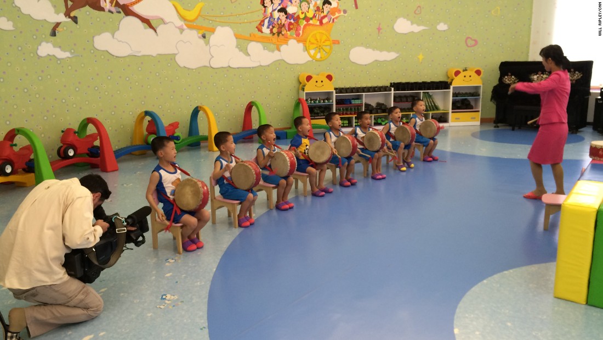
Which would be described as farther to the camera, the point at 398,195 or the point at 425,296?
the point at 398,195

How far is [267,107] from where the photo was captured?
10.7 metres

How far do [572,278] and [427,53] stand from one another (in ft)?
30.7

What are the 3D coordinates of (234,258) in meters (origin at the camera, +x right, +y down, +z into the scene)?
(-0.59, 0.78, 4.02)

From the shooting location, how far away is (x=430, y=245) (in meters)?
4.19

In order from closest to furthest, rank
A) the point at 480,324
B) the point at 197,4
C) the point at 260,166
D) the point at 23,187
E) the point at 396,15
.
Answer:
1. the point at 480,324
2. the point at 260,166
3. the point at 23,187
4. the point at 197,4
5. the point at 396,15

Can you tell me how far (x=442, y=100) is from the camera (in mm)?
11883

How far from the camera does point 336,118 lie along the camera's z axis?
6.32m

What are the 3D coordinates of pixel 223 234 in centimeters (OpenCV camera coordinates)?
(-78, 65, 464)

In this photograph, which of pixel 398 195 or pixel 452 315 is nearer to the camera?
pixel 452 315

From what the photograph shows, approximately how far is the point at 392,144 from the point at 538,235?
3.20 metres

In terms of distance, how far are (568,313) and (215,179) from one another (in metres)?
3.27

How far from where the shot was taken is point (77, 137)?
771cm

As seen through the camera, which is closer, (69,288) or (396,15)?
(69,288)

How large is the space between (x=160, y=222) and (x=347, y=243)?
1.72m

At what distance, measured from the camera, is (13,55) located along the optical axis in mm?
7586

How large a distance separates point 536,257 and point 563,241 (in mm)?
793

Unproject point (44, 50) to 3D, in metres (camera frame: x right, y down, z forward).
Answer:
(-4.41, -2.04, 7.89)

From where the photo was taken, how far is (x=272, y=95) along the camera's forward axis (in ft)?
35.1

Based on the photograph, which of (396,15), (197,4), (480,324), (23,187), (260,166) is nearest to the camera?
(480,324)

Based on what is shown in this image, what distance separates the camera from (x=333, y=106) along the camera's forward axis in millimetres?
10992

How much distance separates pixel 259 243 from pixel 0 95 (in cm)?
584

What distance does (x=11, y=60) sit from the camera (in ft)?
24.8
